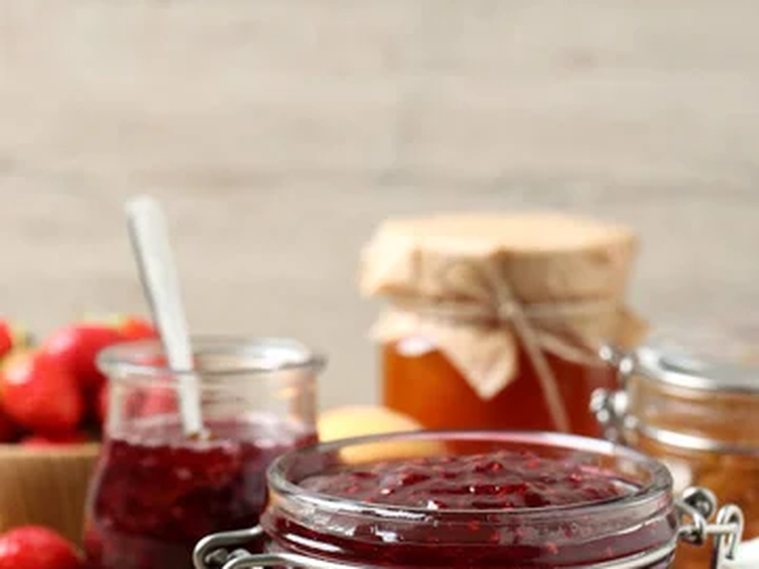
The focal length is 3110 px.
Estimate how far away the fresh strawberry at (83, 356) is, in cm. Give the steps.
Edge pixels: (50, 334), (98, 387)
Physical span ~ 2.3 cm
Span in the image = sqrt((98 - 50)**2 + (387 - 334)**2) = 72 px
Depth = focal length * physical span / span in the image = 3110 * 2.3 / 72 = 99.3 cm
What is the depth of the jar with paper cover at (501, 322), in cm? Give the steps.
Edge pixels: (374, 326), (641, 328)
Physical span ~ 8.7 cm
Span in the image = sqrt((641 - 374)**2 + (328 - 326)**2) = 267 px
Depth = focal length * physical span / span in the image = 3110 * 8.7 / 267 = 101.3 cm
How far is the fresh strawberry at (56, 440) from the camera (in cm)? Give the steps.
Edge pixels: (19, 443), (91, 440)
Physical span ~ 2.3 cm
Span in the image = sqrt((91 - 19)**2 + (443 - 440)**2) = 72 px
Depth = focal length * physical span / span in the image = 3110 * 2.3 / 72 = 99.3 cm
